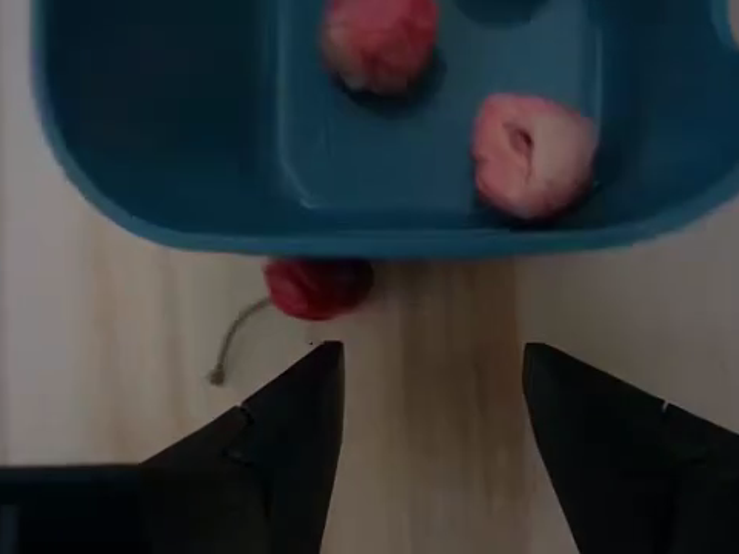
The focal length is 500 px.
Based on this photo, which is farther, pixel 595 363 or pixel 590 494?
pixel 595 363

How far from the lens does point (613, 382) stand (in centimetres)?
8.2

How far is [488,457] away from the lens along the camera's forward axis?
0.116 metres

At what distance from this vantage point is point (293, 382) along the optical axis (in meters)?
0.084

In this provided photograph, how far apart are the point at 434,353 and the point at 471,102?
6.0cm

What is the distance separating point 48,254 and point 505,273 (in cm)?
12.6

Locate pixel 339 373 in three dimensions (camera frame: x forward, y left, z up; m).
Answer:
(0.095, 0.006, -0.018)

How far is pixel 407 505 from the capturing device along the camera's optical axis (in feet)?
0.392

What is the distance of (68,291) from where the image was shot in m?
0.142

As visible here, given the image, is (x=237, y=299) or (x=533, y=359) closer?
(x=533, y=359)

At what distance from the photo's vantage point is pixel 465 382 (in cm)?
11.7

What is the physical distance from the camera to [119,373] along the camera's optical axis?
0.137m

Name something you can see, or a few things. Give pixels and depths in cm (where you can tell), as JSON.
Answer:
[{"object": "teal tub", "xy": [173, 171]}, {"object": "small cherry", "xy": [317, 285], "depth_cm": 10.9}]

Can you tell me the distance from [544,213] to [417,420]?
0.057m

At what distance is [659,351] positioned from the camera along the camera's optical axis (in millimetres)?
108

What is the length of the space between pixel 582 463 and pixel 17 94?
174 millimetres

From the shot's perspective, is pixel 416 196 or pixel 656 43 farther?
pixel 416 196

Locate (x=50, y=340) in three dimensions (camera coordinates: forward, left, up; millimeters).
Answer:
(143, 90, -18)
